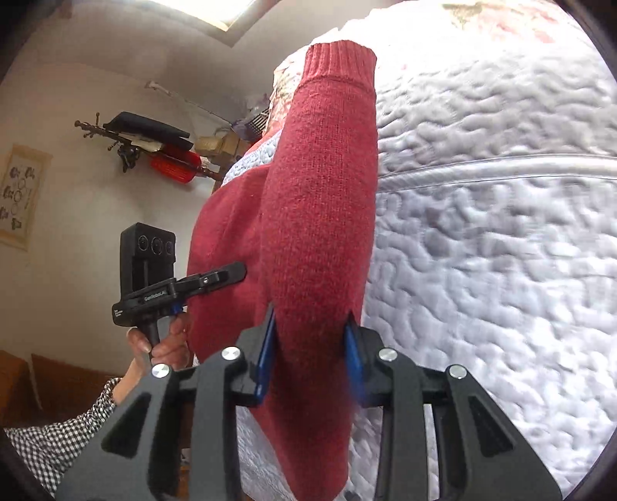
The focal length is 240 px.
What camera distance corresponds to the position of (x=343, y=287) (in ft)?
0.345

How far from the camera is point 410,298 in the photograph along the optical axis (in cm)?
17.4

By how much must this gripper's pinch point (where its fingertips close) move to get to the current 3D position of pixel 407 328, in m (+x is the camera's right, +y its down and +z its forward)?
(0.077, 0.023, 0.040)

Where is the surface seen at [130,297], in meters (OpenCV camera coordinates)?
(-0.166, 0.041, 0.171)

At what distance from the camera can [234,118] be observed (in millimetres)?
2194

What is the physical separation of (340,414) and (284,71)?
4.308 ft

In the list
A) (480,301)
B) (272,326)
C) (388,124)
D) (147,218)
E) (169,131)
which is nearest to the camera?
(272,326)

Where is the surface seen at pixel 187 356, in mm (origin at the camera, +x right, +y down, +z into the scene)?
(-127, 107, 204)

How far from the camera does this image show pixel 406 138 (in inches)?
6.69

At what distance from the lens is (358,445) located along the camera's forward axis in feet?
0.540

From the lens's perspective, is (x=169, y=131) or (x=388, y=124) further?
(x=169, y=131)

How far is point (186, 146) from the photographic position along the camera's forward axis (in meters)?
1.602

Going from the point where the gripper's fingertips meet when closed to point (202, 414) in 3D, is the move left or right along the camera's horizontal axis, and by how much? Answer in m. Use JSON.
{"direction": "left", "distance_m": 0.031}

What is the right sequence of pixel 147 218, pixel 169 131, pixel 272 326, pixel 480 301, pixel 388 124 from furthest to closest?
pixel 147 218 > pixel 169 131 > pixel 388 124 > pixel 480 301 > pixel 272 326

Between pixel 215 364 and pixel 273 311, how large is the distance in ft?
0.138

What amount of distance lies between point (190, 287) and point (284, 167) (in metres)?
0.142

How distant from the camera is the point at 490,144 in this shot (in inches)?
4.75

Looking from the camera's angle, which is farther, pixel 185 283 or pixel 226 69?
pixel 226 69

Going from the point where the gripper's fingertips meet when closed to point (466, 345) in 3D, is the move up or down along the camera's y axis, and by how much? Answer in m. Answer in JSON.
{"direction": "down", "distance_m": 0.034}

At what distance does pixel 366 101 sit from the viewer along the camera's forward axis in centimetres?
12.2

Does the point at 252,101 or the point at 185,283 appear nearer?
the point at 185,283

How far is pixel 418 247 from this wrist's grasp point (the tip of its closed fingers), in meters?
0.103

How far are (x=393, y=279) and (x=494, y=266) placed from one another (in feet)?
0.274

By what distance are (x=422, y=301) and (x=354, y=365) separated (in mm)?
115

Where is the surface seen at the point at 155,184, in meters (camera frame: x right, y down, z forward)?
(-1.430, -0.643, 1.797)

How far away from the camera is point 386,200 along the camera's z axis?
0.191 meters

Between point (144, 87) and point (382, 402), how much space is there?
106.36 inches
